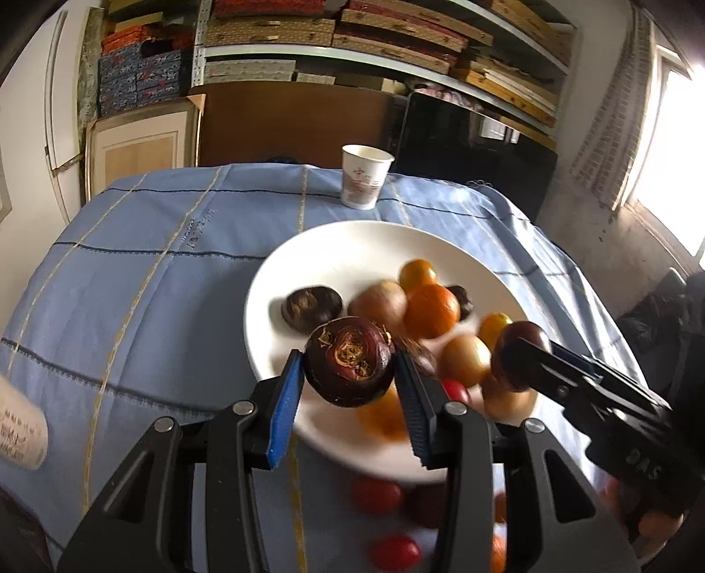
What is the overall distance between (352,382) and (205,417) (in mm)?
118

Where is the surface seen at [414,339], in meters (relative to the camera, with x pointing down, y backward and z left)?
(0.038, -0.204, -0.051)

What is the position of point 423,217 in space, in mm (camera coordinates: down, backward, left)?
(-116, -410, -119)

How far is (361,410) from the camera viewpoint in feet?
0.47

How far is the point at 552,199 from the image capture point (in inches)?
48.08

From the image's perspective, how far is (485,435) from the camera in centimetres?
6.3

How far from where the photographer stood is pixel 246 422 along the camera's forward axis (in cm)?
7.1

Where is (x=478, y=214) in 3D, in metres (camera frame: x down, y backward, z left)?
(-0.149, -0.475, -0.254)

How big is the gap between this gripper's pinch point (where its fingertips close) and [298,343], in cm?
7.8

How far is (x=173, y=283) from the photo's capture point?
225 millimetres

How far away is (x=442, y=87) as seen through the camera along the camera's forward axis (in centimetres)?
97.9

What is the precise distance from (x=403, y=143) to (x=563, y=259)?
2.821ft

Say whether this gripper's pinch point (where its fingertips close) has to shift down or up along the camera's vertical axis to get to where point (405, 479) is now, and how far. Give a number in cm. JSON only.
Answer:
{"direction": "down", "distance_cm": 6.6}

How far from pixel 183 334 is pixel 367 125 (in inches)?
45.18

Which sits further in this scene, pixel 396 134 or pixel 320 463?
pixel 396 134

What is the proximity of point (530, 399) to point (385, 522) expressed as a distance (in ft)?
0.46

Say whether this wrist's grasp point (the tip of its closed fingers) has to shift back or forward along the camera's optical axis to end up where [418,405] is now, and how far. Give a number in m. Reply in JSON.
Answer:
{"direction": "back", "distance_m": 0.047}

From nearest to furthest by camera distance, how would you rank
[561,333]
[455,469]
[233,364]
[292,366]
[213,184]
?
[455,469]
[292,366]
[233,364]
[561,333]
[213,184]

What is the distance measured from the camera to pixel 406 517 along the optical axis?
0.410 ft

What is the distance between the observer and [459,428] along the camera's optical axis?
0.222 feet

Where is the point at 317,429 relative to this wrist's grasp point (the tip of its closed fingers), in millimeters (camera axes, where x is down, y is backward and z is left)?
(44, -9, 17)

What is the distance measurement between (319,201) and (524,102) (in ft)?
4.51

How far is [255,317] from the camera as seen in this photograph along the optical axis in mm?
182

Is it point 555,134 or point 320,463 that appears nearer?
point 320,463

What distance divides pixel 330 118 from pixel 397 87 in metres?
0.38

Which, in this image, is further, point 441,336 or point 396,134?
point 396,134

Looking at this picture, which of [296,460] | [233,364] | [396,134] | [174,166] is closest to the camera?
[296,460]
